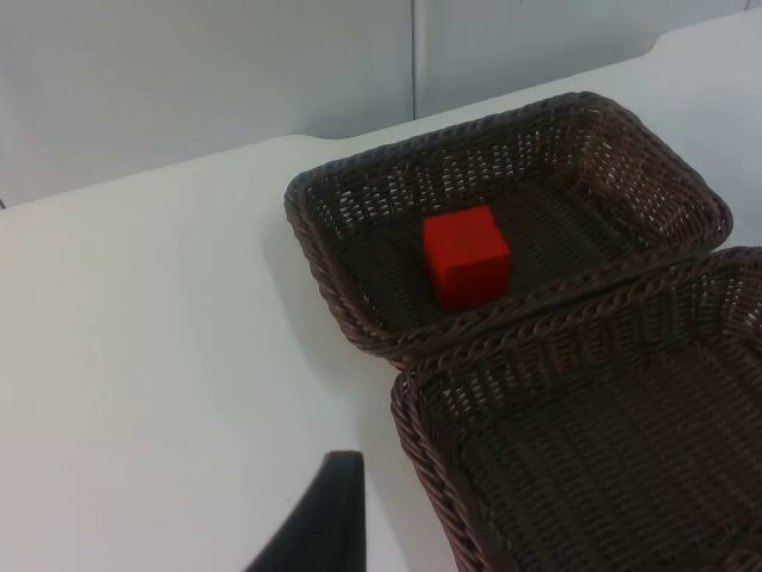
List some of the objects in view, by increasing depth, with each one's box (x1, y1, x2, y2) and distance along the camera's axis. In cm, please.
brown wicker basket: [392, 248, 762, 572]; 47.8 cm
red cube: [424, 206, 511, 311]; 50.5 cm
brown wicker basket: [286, 93, 731, 365]; 61.3 cm

